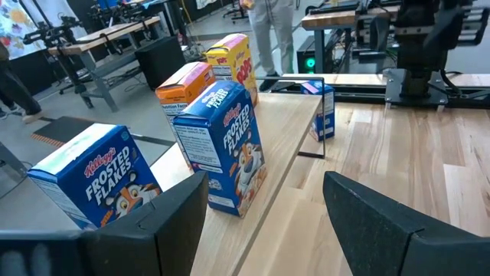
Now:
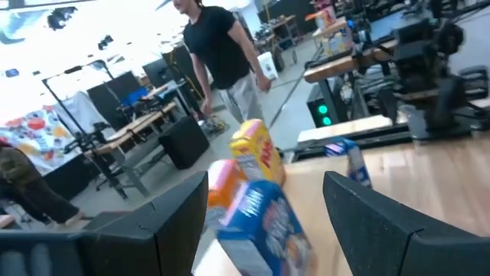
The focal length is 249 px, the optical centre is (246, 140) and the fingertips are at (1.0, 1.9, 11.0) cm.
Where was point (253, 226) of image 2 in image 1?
[212, 114]
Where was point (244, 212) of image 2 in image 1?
[206, 103]
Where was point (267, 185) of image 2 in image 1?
[237, 87]
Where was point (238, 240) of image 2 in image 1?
[194, 126]
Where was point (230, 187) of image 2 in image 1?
[197, 88]
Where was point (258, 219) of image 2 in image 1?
[218, 112]
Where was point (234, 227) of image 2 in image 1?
[193, 115]
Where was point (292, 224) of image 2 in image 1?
[251, 132]
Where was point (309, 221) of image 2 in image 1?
[268, 144]
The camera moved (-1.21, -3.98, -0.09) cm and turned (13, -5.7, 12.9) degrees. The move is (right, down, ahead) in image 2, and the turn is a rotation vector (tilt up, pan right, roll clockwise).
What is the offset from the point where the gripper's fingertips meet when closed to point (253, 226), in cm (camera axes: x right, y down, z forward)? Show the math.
Same point in image 1: (212, 114)
Lens distortion: small
With the camera's turn undone = (212, 114) rotated by (-13, 5.7, -12.9) degrees = (238, 176)
Shift in y = 176 − 226 = -50 px
Pixels from centre = 176 − 140 = 36 px
Depth = (focal length × move down − pixels from centre × move ahead) ÷ shift = (249 × (-3.98) − 36 × (-0.09)) ÷ (-50) = (-991.02 − (-3.24)) ÷ (-50) = -987.78 ÷ (-50) = 19.8 cm
Right of the camera = (x − centre x) × depth ÷ focal length = (253 − 246) × 19.8 ÷ 249 = 0.6 cm
Down from the camera = (y − centre y) × depth ÷ focal length = (226 − 140) × 19.8 ÷ 249 = 6.8 cm
Offset = (right, down, depth) − fingertips = (0.6, 6.8, 19.8) − (1.0, 1.9, 11.0) = (-0.4, 4.9, 8.8) cm
Between the fingers? no
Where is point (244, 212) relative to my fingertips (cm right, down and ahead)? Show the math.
Same point in image 1: (206, 103)
Lens distortion: small
With the camera's turn undone = (206, 103) rotated by (-13, 5.7, -12.9) degrees = (230, 166)
Shift in y = 166 − 212 = -46 px
Pixels from centre = 166 − 140 = 26 px
Depth = (focal length × move down − pixels from centre × move ahead) ÷ shift = (249 × (-3.98) − 26 × (-0.09)) ÷ (-46) = (-991.02 − (-2.34)) ÷ (-46) = -988.68 ÷ (-46) = 21.5 cm
Right of the camera = (x − centre x) × depth ÷ focal length = (244 − 246) × 21.5 ÷ 249 = -0.2 cm
Down from the camera = (y − centre y) × depth ÷ focal length = (212 − 140) × 21.5 ÷ 249 = 6.2 cm
Offset = (right, down, depth) − fingertips = (-0.2, 6.2, 21.5) − (1.0, 1.9, 11.0) = (-1.2, 4.3, 10.5) cm
Between the fingers? no
